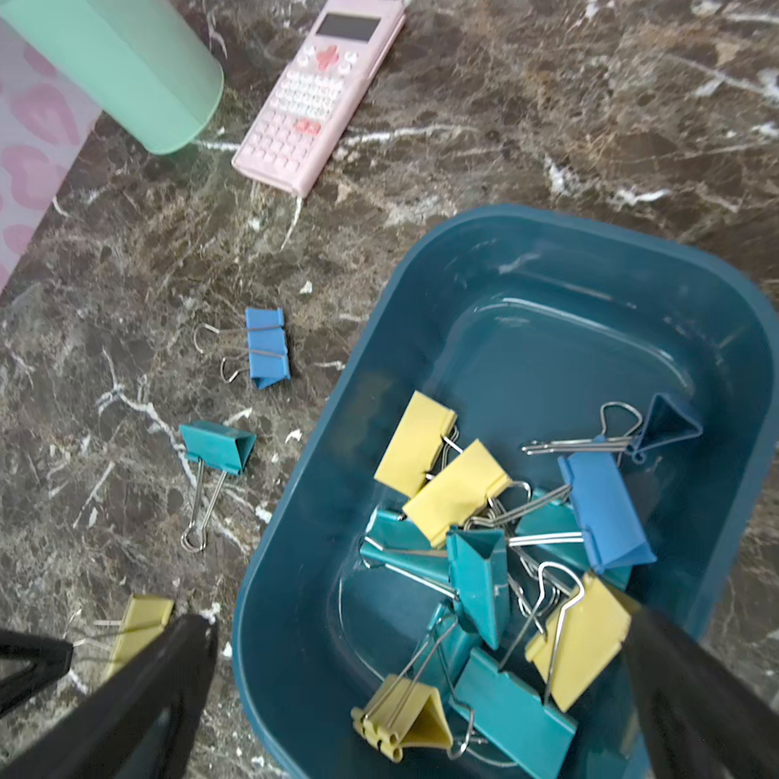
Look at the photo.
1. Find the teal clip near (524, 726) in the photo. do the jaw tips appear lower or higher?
higher
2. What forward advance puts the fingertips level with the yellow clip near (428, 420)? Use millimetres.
146 mm
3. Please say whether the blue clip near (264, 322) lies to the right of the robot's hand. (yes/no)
no
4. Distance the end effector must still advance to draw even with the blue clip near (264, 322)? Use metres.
0.231 m
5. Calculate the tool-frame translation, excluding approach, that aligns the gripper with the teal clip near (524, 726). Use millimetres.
48 mm right; 119 mm down
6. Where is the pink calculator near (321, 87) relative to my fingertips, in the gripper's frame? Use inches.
3.0 in left; 5.3 in up; 13.5 in forward
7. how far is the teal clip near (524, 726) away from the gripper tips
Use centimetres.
13.7 cm
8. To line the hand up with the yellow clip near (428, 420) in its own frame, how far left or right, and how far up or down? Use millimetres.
7 mm right; 33 mm down
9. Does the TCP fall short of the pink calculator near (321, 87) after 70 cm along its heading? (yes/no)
no
